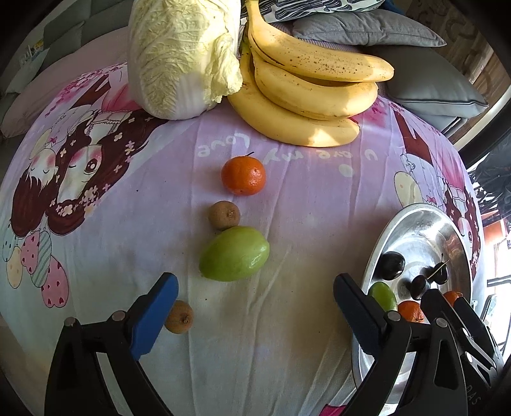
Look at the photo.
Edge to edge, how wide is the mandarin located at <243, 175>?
approx. 3.7 centimetres

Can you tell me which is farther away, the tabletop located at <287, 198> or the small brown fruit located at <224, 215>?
the tabletop

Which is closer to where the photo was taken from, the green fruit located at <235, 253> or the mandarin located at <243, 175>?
the green fruit

